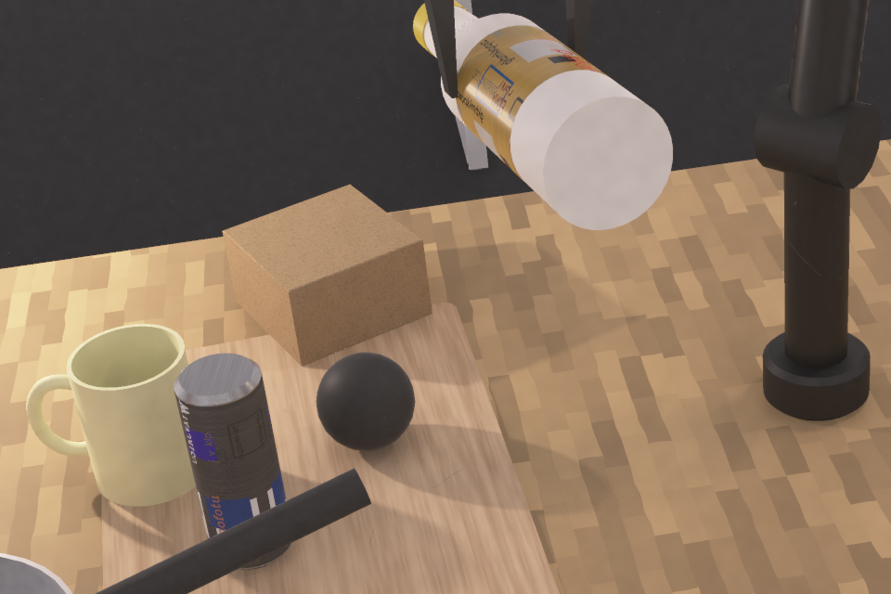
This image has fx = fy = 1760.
[request] Determine the distance from the mug at (x=124, y=417) to the ball at (x=365, y=401). Answer in cm. Roughly is fine.
[reply] Approximately 16 centimeters.
[request] Determine the distance from the box at (x=328, y=273) to the can at (x=230, y=443). Answer in cm. Roughly is fine.
[reply] Approximately 25 centimeters.
[request] Determine the distance from the spot at pixel (x=844, y=279) to the spot at pixel (x=341, y=458). Answer in cm. Roughly is fine.
[reply] Approximately 35 centimeters.
[request] Determine the distance from the spot at pixel (x=231, y=222) to the spot at pixel (x=174, y=427). Answer in cm. Roughly is fine.
[reply] Approximately 214 centimeters.
[request] Determine the distance from the spot at pixel (x=883, y=29) to the spot at pixel (x=377, y=426). Answer in cm. Roughly is fine.
[reply] Approximately 278 centimeters.
